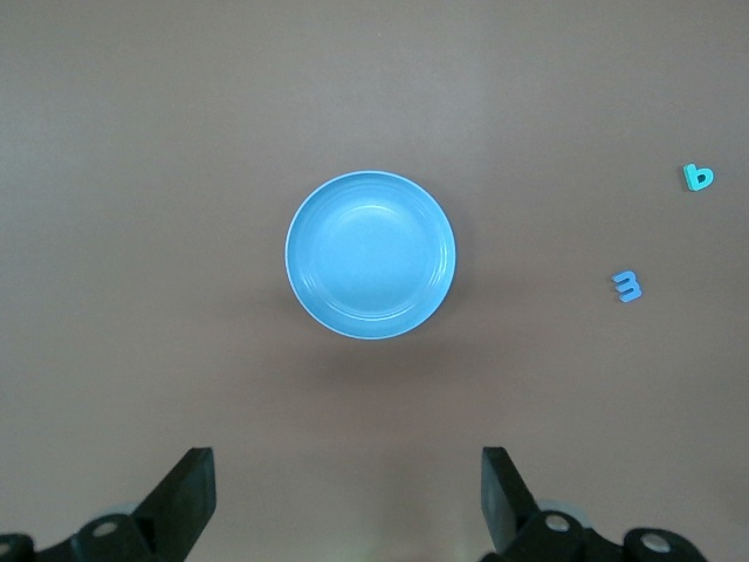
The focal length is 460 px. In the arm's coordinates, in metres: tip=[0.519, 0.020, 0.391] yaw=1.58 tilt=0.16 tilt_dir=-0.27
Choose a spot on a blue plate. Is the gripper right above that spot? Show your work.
Blue plate: at (370, 242)
Spot straight below the gripper: (383, 258)
Error right in the picture: about -0.016 m
Error up in the picture: about 0.019 m
Picture right, in the arm's axes = (cos(yaw), sin(yaw)) = (cos(1.58), sin(1.58)) = (-0.009, 1.000)
Picture up, in the arm's axes = (-sin(yaw), cos(yaw)) = (-1.000, -0.009)
Move = error right * picture right + error up * picture up = -0.016 * (-0.009, 1.000) + 0.019 * (-1.000, -0.009) = (-0.019, -0.016) m
New position = tip + move = (0.519, 0.020) + (-0.019, -0.016) = (0.500, 0.004) m
Length of the move = sqrt((-0.019)^2 + (-0.016)^2) = 0.025 m
Lined up (within 0.02 m)? 0.025 >= 0.02, so no
